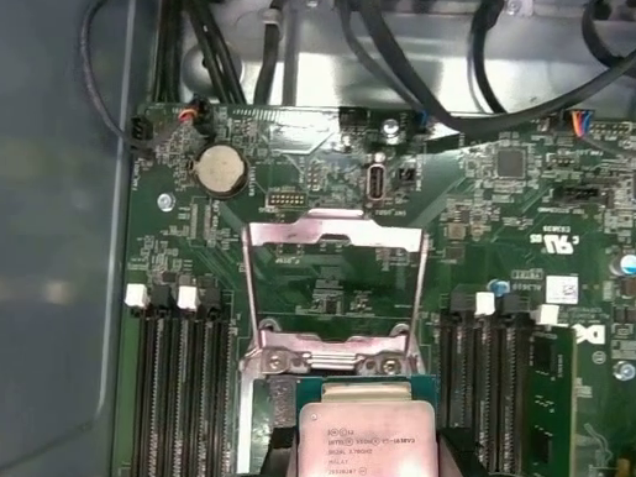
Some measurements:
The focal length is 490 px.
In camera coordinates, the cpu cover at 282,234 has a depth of 20.7 centimetres.
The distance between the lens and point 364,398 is 15.6 centimetres.
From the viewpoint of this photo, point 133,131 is 20.9 centimetres away.
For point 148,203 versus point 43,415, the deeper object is point 148,203.
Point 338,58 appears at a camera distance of 23.0 centimetres.
